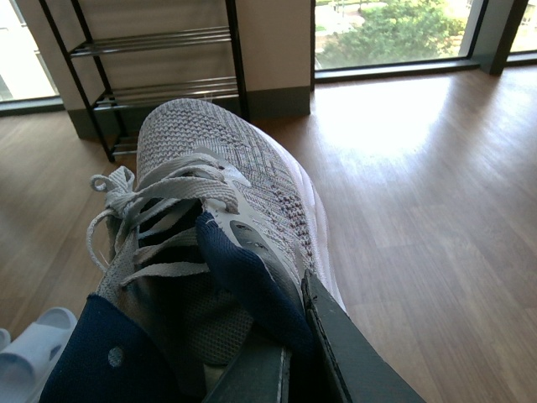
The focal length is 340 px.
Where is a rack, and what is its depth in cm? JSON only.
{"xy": [114, 100], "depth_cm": 119.7}
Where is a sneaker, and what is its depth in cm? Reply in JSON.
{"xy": [213, 249], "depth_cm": 8.0}
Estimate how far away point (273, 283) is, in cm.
7.7
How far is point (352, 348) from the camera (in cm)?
6.7
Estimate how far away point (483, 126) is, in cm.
115.7
